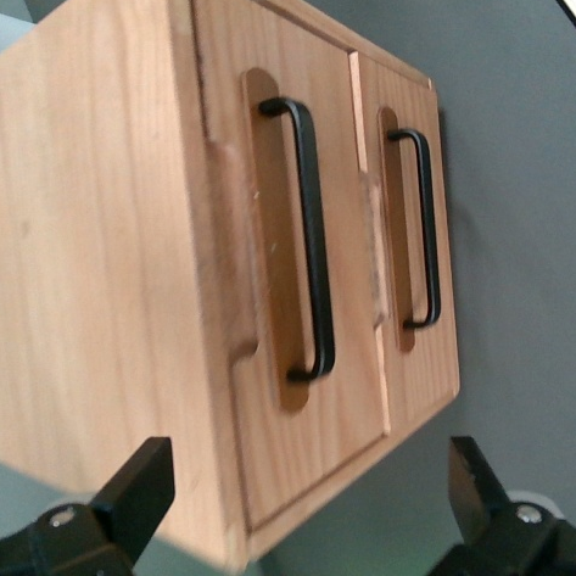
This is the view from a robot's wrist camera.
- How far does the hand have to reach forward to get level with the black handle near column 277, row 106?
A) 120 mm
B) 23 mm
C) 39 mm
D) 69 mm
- A)
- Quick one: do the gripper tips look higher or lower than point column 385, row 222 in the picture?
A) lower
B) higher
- A)
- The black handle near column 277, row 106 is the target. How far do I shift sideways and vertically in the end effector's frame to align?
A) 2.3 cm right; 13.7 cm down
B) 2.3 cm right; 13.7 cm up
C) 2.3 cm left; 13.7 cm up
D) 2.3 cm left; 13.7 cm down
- C)
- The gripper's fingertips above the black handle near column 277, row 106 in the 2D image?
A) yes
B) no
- B)
